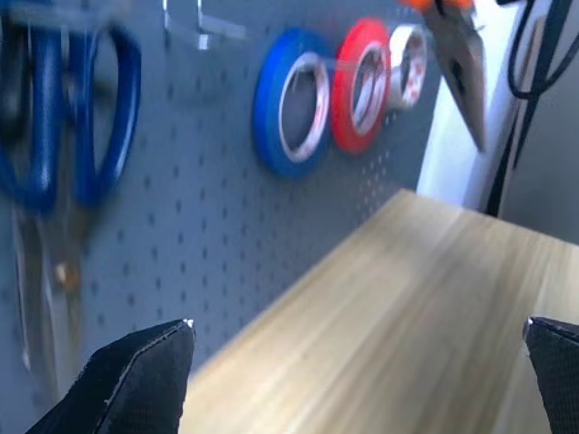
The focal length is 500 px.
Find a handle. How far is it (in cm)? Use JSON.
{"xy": [125, 121], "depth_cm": 21.5}
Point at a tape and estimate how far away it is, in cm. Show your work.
Location: (299, 51)
Edges: (287, 176), (296, 28)
Span in pixels = √((296 − 287)² + (176 − 28)²) = 148 px
Real span ≈ 10.9 cm
Depth = focal length × real span ÷ span in pixels = 500 × 10.9 ÷ 148 = 36.8 cm
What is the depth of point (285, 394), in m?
0.413
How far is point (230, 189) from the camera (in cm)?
36.5
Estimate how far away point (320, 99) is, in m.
0.410
